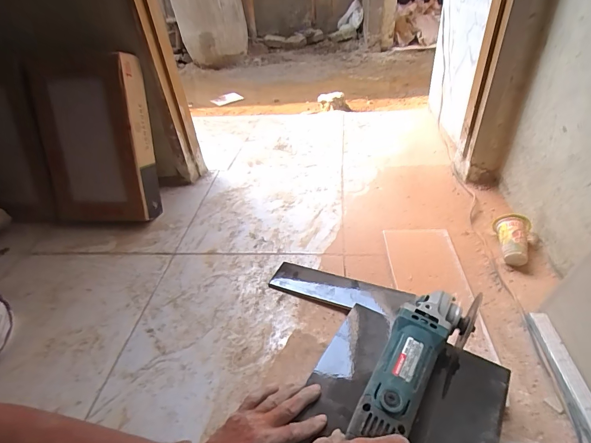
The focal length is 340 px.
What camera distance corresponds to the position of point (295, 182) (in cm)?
103.5

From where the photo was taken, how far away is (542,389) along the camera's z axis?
50.6 cm

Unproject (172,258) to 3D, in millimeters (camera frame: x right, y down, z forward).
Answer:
(-301, 90, 827)

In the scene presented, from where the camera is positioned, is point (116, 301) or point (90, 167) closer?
point (116, 301)

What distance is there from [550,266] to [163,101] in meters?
0.996

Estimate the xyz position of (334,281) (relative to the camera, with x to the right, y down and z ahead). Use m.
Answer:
(0.079, 0.123, 0.696)

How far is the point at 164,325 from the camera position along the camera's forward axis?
25.72 inches

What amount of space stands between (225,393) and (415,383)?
30.5cm

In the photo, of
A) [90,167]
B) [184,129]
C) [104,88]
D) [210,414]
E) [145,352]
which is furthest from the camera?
[184,129]

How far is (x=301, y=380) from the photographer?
18.50 inches

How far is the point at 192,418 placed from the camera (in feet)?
1.682

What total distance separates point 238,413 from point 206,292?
327mm

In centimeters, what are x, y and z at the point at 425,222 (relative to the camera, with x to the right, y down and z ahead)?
(31.7, 0.3, 82.2)

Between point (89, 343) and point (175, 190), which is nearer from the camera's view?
point (89, 343)

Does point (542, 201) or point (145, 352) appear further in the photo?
point (542, 201)

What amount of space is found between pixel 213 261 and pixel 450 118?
1.054m

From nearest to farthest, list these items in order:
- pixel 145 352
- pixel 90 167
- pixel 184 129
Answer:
1. pixel 145 352
2. pixel 90 167
3. pixel 184 129

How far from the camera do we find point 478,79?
846 millimetres

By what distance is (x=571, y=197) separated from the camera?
62.6 centimetres

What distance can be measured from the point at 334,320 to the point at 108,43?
0.795 metres

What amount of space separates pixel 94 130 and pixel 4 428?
2.448 ft

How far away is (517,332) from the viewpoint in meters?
0.583

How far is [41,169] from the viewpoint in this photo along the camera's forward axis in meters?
0.915
